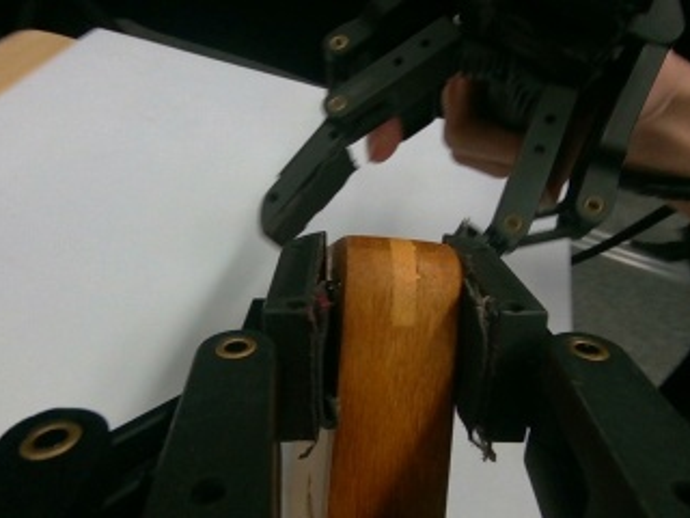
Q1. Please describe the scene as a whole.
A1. A dark gripper holds a brown wooden object with a rounded top between its two jaws, above a white surface. Behind it, a second dark gripper mechanism is visible, together with part of a person's hand. A grey floor can be seen at the right.

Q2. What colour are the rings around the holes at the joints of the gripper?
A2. Brass or gold

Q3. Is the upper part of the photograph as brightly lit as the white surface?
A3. No, much of the top of the photograph is in deep shadow, whereas the white surface is considerably brighter.

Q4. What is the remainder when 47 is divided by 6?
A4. The remainder is 5.

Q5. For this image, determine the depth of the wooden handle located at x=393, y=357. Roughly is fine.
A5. 84 millimeters.

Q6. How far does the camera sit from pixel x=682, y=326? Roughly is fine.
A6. 1100 millimeters.

